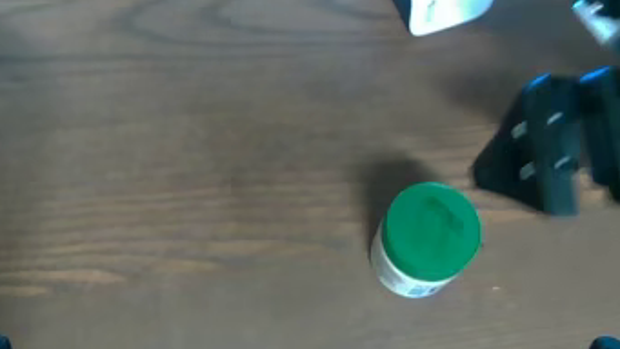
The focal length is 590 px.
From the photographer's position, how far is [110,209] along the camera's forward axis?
1.627 ft

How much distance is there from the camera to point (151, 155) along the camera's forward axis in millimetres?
516

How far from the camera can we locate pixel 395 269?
419 mm

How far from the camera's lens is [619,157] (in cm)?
27.2

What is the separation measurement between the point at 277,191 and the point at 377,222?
8.8 centimetres

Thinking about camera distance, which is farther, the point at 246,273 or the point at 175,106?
the point at 175,106

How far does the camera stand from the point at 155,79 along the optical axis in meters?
0.55

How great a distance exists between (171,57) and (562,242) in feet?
1.26

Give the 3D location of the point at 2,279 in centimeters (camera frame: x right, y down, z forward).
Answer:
(-24.9, 8.5, 47.1)

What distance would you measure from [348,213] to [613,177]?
25.2 cm

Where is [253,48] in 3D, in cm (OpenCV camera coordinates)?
(-5.4, -12.1, 56.2)

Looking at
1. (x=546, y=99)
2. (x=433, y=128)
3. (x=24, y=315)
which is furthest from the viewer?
(x=433, y=128)

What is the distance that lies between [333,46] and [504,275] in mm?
258

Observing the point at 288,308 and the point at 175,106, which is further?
the point at 175,106

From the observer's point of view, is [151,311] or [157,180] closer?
[151,311]

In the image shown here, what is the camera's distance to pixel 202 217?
1.628 ft

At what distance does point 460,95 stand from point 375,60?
85 mm

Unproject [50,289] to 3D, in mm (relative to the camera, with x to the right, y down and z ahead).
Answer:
(-209, 93, 469)

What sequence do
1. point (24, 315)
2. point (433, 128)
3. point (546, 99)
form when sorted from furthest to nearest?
1. point (433, 128)
2. point (24, 315)
3. point (546, 99)

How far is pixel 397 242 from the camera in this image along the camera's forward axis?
409 mm

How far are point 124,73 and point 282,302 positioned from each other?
26.0 centimetres

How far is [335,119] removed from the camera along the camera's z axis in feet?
1.75

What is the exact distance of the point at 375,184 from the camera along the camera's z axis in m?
0.51
